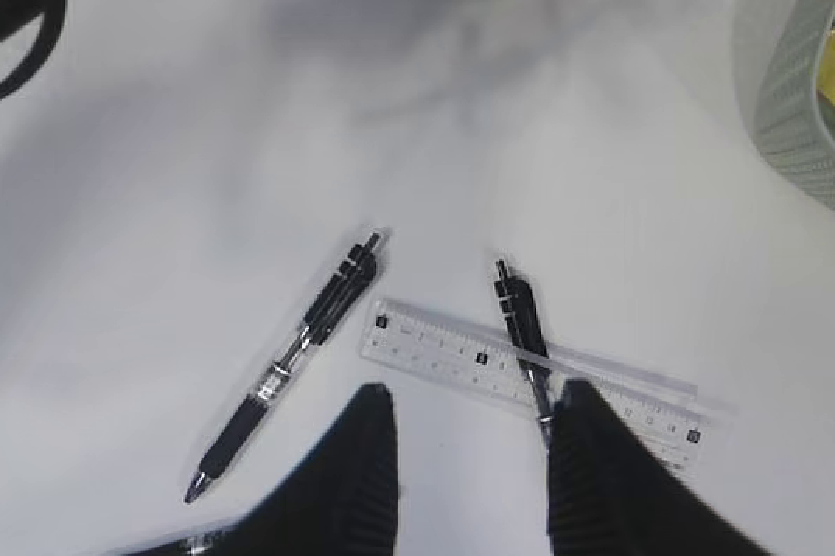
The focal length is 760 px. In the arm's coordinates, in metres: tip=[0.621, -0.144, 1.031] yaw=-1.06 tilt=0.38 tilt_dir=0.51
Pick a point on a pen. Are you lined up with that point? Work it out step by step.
Pen: pixel (355, 274)
Going straight down, the gripper lands at: (459, 272)
Error right in the picture ≈ -0.048 m
Error up in the picture ≈ 0.000 m
Picture right, in the arm's axes = (cos(yaw), sin(yaw)) = (cos(-1.06), sin(-1.06)) = (0.489, -0.872)
Picture up, in the arm's axes = (-sin(yaw), cos(yaw)) = (0.872, 0.489)
Move = error right * picture right + error up * picture up = -0.048 * (0.489, -0.872) + 0.000 * (0.872, 0.489) = (-0.023, 0.042) m
Goal = tip + move = (0.621, -0.144) + (-0.023, 0.042) = (0.598, -0.102) m
Length of the move = sqrt((-0.023)^2 + 0.042^2) = 0.048 m
Lined up (within 0.02 m)? 0.048 >= 0.02, so no
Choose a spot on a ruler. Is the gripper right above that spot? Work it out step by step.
Ruler: pixel (468, 357)
Going straight down, the gripper lands at: (459, 272)
Error right in the picture ≈ 0.004 m
Error up in the picture ≈ -0.040 m
Picture right, in the arm's axes = (cos(yaw), sin(yaw)) = (cos(-1.06), sin(-1.06)) = (0.489, -0.872)
Picture up, in the arm's axes = (-sin(yaw), cos(yaw)) = (0.872, 0.489)
Move = error right * picture right + error up * picture up = 0.004 * (0.489, -0.872) + (-0.040) * (0.872, 0.489) = (-0.033, -0.023) m
Goal = tip + move = (0.621, -0.144) + (-0.033, -0.023) = (0.588, -0.167) m
Length of the move = sqrt((-0.033)^2 + (-0.023)^2) = 0.040 m
Lined up (within 0.02 m)? 0.040 >= 0.02, so no
